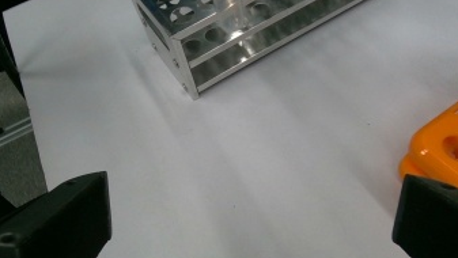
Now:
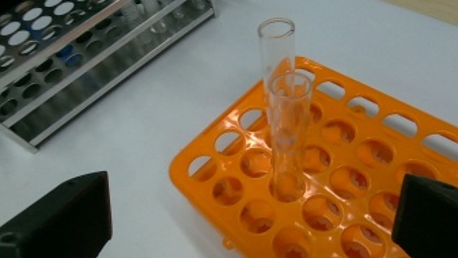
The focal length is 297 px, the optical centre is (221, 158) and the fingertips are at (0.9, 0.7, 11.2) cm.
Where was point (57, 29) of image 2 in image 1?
out of view
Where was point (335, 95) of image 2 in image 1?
out of view
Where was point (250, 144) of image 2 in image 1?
out of view
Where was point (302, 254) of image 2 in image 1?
out of view
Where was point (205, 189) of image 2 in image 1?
out of view
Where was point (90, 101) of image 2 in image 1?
[270, 49]
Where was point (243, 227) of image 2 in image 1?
out of view
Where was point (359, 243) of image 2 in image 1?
out of view
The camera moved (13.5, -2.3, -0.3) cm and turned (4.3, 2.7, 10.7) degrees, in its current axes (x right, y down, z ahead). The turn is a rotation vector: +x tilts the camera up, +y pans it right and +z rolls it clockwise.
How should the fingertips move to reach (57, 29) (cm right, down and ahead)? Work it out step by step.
Same point in image 1: out of view, so can't triangulate
Depth by eye ~ 24.9 cm
Right of the camera ~ -13.9 cm
Down from the camera ~ -11.0 cm
Offset = (right, down, depth) - fingertips = (-13.9, -11.0, 24.9) - (0.9, 0.7, 11.2) = (-14.8, -11.7, 13.7) cm
If I closed now, would that point be between the fingertips? no
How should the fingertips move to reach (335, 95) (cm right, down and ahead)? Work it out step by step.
Same point in image 1: out of view, so can't triangulate
Depth by eye ~ 19.6 cm
Right of the camera = (x - centre x) * depth / focal length = (335 - 221) * 19.6 / 297 = 7.5 cm
Down from the camera = (y - centre y) * depth / focal length = (95 - 158) * 19.6 / 297 = -4.2 cm
Offset = (right, down, depth) - fingertips = (7.5, -4.2, 19.6) - (0.9, 0.7, 11.2) = (6.6, -4.9, 8.4) cm
If I closed now, would that point be between the fingertips? no
